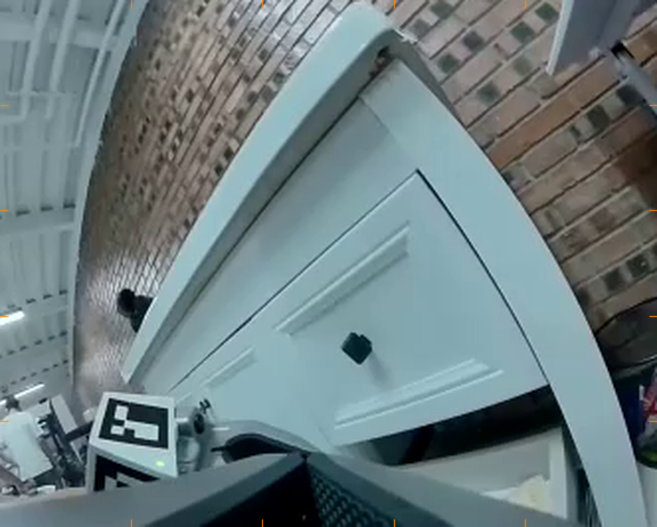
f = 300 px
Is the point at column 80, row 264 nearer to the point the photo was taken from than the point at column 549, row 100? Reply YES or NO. NO
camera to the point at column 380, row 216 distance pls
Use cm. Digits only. 27.9
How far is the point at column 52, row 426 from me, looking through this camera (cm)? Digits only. 263.7
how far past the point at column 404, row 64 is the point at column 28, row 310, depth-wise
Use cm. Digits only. 248.8
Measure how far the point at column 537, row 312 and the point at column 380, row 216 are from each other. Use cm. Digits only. 15.7
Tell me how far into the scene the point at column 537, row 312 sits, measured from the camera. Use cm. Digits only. 21.6
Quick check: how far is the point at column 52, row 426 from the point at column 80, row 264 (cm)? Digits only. 238.1
